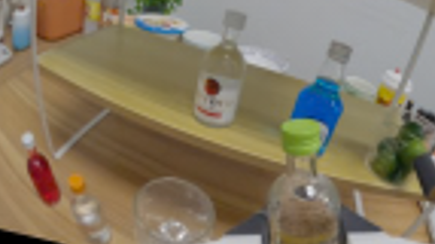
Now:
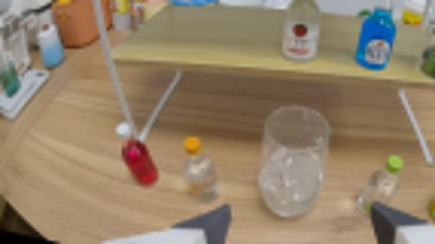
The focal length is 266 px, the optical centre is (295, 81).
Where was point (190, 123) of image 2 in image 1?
[106, 156]
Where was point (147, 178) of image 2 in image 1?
[48, 196]
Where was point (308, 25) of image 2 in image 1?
[223, 82]
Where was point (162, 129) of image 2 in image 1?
[81, 153]
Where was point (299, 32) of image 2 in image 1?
[210, 88]
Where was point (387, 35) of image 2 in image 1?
[329, 114]
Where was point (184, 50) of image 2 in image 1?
[97, 76]
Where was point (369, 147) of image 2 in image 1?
hidden
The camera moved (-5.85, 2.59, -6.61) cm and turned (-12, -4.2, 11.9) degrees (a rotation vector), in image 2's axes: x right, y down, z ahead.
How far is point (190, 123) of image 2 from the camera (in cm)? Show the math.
Match in image 1: (106, 156)
Lens distortion: too large to triangulate
Estimated depth ≈ 41.9 cm
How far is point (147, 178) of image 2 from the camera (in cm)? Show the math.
Match in image 1: (48, 196)
Lens distortion: too large to triangulate
Estimated depth ≈ 29.4 cm
